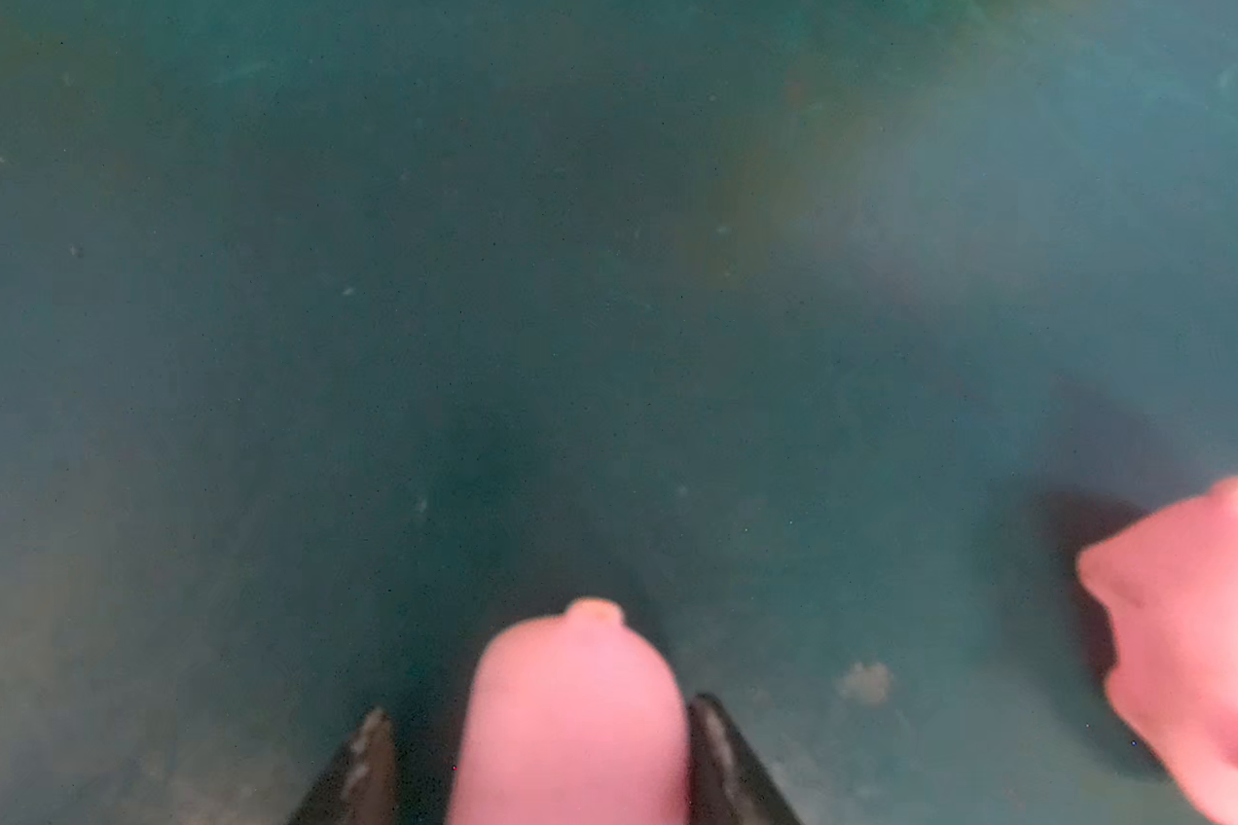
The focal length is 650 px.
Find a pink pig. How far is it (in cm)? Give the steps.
Location: (566, 805)
Opposite edges: (463, 739), (687, 739)
Apparent size = 687 - 463 = 224 px
True size: about 2.9 cm
Distance = focal length * true size / apparent size = 650 * 2.9 / 224 = 8.4 cm
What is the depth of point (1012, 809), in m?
0.104
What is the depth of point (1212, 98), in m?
0.125
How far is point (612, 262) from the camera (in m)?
0.109
